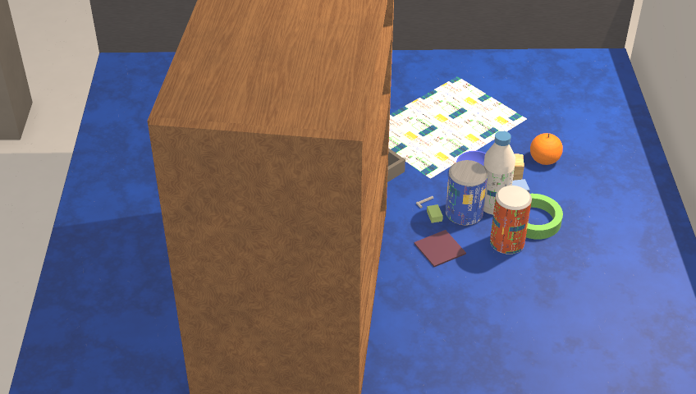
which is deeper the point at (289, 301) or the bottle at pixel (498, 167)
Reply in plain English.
It would be the bottle at pixel (498, 167).
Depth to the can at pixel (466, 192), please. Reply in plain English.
6.6 feet.
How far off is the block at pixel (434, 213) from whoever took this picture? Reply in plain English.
It's 6.9 feet away.
